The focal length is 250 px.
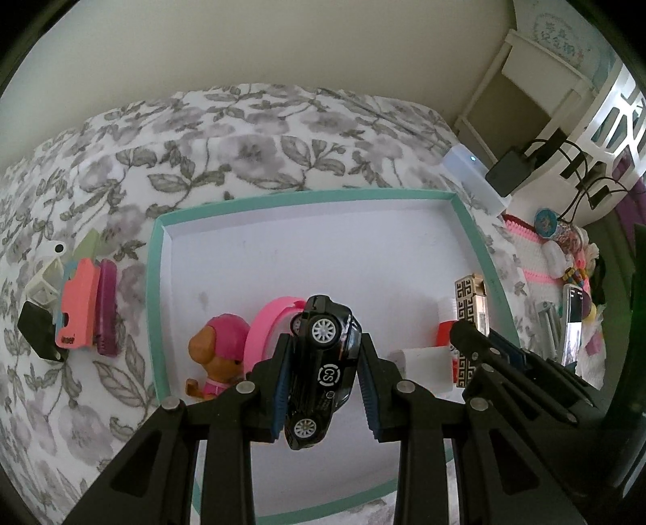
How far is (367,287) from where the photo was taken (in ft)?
0.640

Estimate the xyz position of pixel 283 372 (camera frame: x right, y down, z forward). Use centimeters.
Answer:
(-1.5, 3.6, 8.9)

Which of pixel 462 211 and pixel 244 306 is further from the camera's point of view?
pixel 462 211

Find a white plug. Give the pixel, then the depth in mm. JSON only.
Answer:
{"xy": [420, 359], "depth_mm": 153}

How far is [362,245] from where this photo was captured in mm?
209

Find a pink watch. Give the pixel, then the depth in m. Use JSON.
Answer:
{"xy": [274, 318], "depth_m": 0.132}

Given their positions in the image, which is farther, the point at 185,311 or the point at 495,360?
the point at 185,311

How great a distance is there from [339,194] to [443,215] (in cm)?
12.9

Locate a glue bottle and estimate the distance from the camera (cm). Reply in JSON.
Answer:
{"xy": [444, 330], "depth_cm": 18.0}

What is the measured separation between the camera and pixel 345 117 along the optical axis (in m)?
0.292

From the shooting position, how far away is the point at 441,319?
19.1 cm

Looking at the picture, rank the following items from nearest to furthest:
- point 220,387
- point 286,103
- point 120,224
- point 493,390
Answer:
point 493,390
point 220,387
point 120,224
point 286,103

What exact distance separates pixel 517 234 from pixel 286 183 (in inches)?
13.69

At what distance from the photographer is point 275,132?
254mm

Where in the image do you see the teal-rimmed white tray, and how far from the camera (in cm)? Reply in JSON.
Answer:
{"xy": [282, 198], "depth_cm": 18.4}

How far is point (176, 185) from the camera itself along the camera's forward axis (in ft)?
0.664

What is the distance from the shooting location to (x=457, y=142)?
340 millimetres

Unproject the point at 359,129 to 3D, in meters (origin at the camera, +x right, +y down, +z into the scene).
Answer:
(0.050, -0.197, 0.284)

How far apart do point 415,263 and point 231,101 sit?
324 millimetres

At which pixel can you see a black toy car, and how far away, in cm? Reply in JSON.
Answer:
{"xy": [323, 363], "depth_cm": 9.6}

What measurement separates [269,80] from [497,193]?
0.398 m

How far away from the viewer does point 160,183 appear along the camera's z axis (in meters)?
0.200

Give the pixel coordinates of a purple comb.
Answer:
(107,306)
